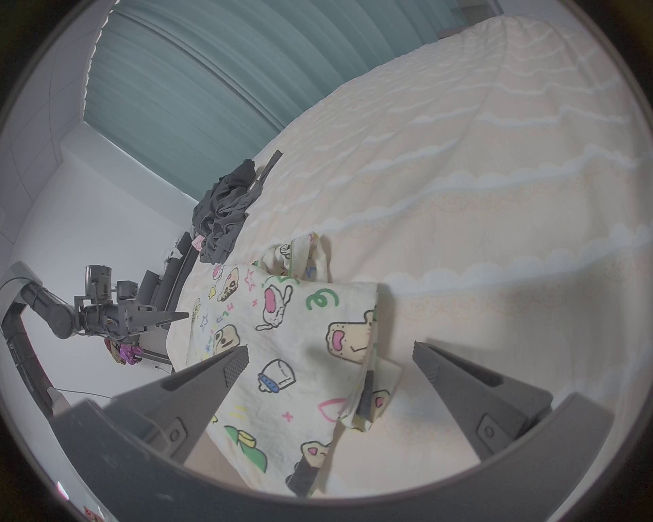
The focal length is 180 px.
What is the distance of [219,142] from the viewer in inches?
52.49

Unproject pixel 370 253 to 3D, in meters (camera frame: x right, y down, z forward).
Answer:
(0.038, -0.007, 0.148)

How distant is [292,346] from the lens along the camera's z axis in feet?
0.39

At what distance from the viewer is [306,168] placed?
0.34 m

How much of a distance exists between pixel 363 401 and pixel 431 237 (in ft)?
0.40

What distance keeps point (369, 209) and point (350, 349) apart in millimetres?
133

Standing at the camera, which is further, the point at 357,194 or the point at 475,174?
the point at 357,194

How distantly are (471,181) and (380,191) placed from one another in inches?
3.52

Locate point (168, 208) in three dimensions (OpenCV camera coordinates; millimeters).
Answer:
(-1954, -662, 1679)

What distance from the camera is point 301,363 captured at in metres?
0.11

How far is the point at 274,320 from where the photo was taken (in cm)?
13.7

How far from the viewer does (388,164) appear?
0.19 meters

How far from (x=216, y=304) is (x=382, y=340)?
7.72 inches

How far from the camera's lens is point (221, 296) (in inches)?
7.96

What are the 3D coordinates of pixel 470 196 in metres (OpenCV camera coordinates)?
(0.113, -0.051, 0.110)

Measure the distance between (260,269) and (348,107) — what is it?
0.54 m

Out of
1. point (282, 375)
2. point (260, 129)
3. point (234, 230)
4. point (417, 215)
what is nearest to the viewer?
point (282, 375)

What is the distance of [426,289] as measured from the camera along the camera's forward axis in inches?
4.16

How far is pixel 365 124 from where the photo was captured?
0.28 metres

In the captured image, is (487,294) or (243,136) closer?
(487,294)

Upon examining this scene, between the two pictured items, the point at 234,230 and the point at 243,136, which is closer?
the point at 234,230

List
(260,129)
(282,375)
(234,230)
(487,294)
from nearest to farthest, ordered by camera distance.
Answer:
(487,294) < (282,375) < (234,230) < (260,129)

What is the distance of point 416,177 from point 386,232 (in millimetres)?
68
